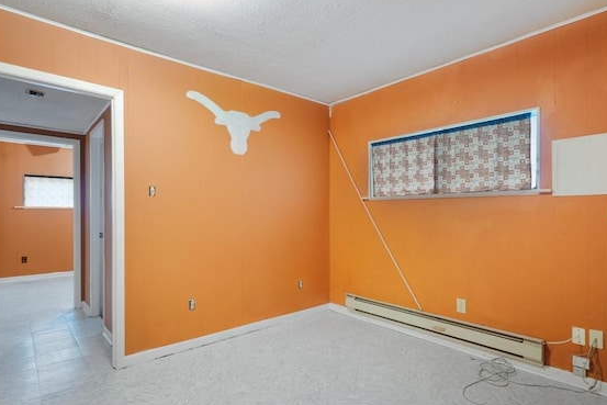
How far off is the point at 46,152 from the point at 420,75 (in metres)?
6.40

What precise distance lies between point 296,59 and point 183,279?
207 centimetres

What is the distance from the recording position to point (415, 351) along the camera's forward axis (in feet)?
8.97

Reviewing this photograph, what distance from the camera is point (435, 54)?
2.74 m

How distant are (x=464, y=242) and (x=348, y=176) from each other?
144 centimetres

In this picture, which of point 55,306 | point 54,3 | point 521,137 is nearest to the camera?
point 54,3

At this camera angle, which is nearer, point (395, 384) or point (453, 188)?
point (395, 384)

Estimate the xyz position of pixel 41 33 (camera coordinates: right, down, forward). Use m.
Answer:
(-1.71, -1.10, 2.21)

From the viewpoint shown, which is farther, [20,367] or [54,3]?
[20,367]

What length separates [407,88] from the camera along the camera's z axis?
321 centimetres

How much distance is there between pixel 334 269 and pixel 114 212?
7.83 ft

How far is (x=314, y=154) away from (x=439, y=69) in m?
1.52

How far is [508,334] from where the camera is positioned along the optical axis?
2.48m

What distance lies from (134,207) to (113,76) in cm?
98

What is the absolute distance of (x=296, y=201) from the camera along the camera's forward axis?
368 centimetres

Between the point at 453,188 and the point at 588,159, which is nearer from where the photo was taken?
the point at 588,159

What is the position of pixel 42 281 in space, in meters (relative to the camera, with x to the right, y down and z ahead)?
(-4.31, 1.31, 5.47)

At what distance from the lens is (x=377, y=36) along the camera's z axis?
8.07 ft

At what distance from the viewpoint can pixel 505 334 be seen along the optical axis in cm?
249

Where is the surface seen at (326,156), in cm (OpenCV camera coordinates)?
(27, -54, 398)

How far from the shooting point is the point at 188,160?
286 centimetres

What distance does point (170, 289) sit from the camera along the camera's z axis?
107 inches

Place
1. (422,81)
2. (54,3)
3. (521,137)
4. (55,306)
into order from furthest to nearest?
1. (55,306)
2. (422,81)
3. (521,137)
4. (54,3)
